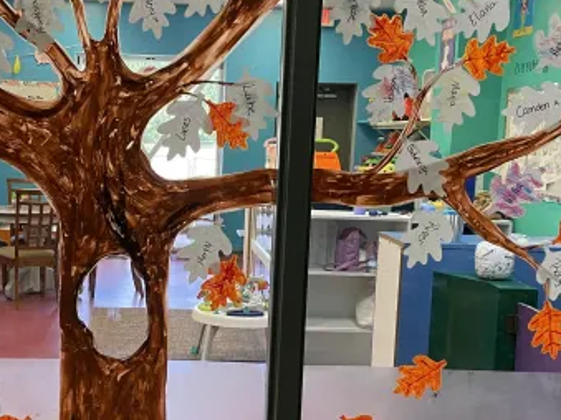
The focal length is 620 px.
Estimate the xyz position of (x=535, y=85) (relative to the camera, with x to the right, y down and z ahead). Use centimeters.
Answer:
(62, -32, 167)

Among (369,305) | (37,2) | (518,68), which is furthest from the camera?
(369,305)

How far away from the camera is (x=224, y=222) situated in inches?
63.6

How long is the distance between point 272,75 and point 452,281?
0.99 meters

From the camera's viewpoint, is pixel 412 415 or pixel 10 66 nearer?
pixel 10 66

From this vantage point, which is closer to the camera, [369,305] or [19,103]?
[19,103]

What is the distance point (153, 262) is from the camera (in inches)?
61.6

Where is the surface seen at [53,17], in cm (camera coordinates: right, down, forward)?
(-53, -45, 138)

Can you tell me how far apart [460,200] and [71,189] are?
978 mm

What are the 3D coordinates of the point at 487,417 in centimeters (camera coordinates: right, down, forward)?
(54, 55, 179)

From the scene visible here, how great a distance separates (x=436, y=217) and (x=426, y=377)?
429 mm

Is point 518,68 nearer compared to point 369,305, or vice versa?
point 518,68

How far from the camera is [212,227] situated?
5.15ft

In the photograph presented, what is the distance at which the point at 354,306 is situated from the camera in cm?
232

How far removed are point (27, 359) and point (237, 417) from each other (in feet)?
1.94

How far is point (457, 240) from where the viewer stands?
177 cm

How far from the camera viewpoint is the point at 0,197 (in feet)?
6.16

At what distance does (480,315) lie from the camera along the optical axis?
6.71 ft

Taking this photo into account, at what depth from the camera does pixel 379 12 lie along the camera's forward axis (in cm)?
155

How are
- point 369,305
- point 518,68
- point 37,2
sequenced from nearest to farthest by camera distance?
point 37,2 < point 518,68 < point 369,305

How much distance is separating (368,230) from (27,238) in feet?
5.87

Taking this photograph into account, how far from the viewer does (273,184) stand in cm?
155

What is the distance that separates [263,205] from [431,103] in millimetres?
488
